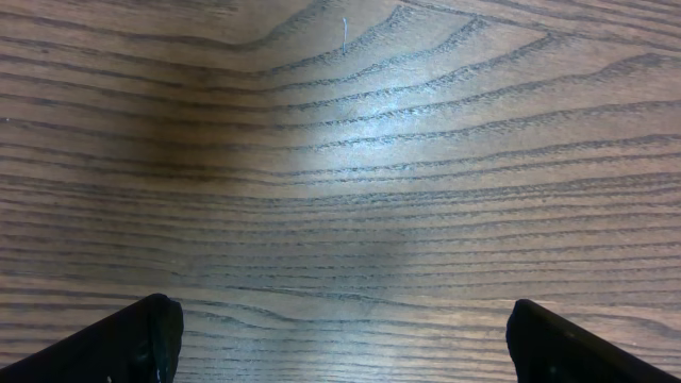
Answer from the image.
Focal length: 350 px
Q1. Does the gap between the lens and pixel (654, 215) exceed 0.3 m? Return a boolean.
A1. false

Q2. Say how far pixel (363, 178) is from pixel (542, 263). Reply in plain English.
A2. About 0.097 m.

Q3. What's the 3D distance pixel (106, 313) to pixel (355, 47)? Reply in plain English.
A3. I'd say 0.148 m.

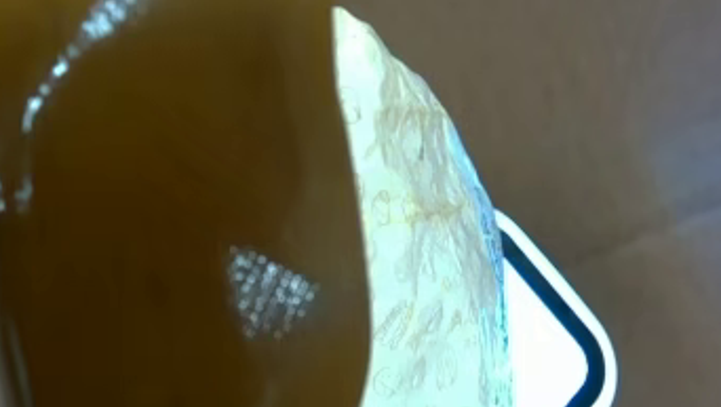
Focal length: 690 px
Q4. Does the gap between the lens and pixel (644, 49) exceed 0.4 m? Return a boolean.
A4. false

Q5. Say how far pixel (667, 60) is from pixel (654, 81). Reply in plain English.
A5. About 0.008 m.

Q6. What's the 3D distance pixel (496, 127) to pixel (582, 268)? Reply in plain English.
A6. I'd say 0.068 m.

